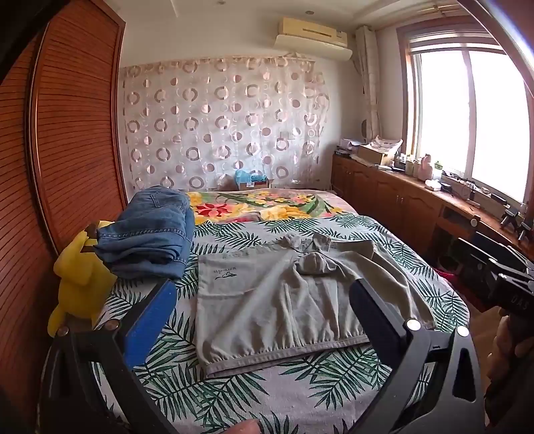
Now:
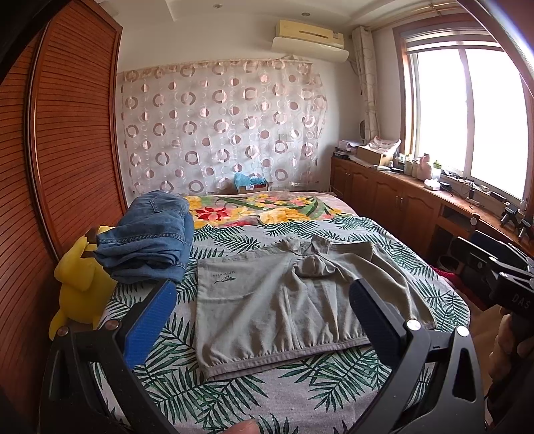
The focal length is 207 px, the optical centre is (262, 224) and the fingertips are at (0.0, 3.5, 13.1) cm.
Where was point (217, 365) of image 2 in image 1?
[217, 362]
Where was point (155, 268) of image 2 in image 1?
[155, 263]
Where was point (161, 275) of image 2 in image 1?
[161, 271]
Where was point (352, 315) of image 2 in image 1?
[352, 313]
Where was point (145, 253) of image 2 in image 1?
[145, 248]
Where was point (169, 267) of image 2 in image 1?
[170, 263]
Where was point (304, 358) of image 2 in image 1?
[305, 355]
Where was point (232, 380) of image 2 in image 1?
[232, 376]
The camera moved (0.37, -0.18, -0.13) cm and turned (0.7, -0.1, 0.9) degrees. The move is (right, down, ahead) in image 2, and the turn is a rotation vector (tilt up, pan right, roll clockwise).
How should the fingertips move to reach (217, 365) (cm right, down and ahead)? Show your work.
Same point in image 1: (217, 362)
Lens distortion: too large to triangulate
Depth by eye: about 19.7 cm
Right of the camera: about -5.3 cm
Down from the camera: about 16.5 cm
Offset = (right, down, depth) - fingertips = (-5.3, 16.5, 19.7) - (0.0, 3.5, 13.1) = (-5.3, 13.0, 6.6) cm
If I closed now, would that point be between the fingertips? no
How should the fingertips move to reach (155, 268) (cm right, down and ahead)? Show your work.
Same point in image 1: (155, 263)
Lens distortion: too large to triangulate
Depth by eye: about 31.5 cm
Right of the camera: about -18.4 cm
Down from the camera: about 7.5 cm
Offset = (right, down, depth) - fingertips = (-18.4, 7.5, 31.5) - (0.0, 3.5, 13.1) = (-18.4, 4.0, 18.4) cm
If I closed now, would that point be between the fingertips? no
